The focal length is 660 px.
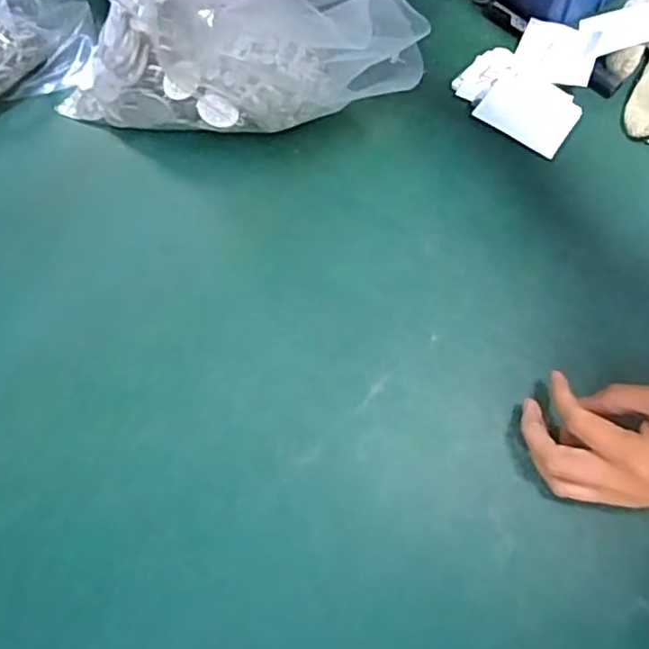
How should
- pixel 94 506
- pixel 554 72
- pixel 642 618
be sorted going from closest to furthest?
pixel 642 618, pixel 94 506, pixel 554 72

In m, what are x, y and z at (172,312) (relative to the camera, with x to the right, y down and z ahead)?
(-0.109, -0.014, 0.503)

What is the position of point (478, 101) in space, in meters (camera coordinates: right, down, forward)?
(0.132, -0.191, 0.528)

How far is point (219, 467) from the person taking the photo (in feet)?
1.517

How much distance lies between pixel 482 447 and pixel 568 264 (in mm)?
148

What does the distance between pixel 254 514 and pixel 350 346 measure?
0.403 feet

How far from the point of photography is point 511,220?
49.5 centimetres

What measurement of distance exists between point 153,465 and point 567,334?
0.965ft

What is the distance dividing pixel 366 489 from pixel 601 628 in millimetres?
156

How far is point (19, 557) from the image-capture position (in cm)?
45.7

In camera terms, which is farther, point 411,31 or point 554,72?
point 554,72

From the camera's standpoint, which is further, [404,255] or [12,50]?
[12,50]

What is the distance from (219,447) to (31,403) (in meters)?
0.139

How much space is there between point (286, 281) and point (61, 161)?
0.742 ft

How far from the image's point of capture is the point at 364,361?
0.475 metres

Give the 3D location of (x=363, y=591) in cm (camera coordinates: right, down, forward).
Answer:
(2.6, 15.2, 42.9)

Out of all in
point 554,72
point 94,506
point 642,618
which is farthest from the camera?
point 554,72

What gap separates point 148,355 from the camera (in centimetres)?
49.6

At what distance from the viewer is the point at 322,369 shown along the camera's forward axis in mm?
475

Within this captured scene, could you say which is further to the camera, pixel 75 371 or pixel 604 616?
pixel 75 371

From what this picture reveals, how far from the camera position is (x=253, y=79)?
0.491 meters

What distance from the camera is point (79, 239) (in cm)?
53.2

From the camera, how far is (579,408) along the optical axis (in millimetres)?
404
